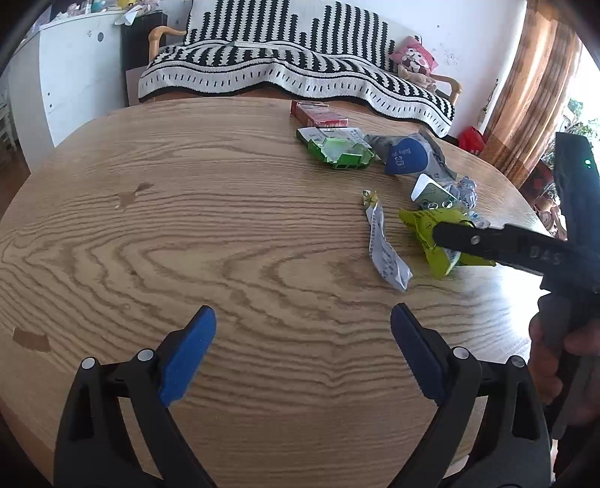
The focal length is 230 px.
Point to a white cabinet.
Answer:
(56, 75)

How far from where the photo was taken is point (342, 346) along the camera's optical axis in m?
0.131

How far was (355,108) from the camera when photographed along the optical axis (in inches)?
36.83

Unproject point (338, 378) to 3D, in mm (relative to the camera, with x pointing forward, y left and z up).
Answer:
(117, -22, -79)

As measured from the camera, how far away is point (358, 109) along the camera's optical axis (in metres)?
0.942

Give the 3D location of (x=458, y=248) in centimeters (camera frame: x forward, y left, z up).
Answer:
(13.2, -10.8, -0.4)

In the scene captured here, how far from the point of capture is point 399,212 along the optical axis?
0.669ft

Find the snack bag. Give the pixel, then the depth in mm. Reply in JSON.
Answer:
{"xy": [423, 225], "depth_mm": 179}

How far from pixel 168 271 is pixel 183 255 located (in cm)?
1.6

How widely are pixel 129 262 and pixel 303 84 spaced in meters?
0.986

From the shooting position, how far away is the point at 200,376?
10.3cm

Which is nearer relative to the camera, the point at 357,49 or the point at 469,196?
the point at 469,196

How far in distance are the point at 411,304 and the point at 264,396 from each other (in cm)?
12.2

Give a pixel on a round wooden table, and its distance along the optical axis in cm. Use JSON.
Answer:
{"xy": [187, 233], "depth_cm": 15.9}

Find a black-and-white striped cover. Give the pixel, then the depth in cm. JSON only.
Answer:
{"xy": [293, 71], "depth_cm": 76.9}

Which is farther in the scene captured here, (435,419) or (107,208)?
(107,208)

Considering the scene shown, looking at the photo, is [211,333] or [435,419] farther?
[211,333]

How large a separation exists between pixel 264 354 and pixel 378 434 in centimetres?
8.7

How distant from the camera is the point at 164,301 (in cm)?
12.4

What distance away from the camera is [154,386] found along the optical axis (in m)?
0.050

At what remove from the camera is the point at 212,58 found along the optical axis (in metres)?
0.681
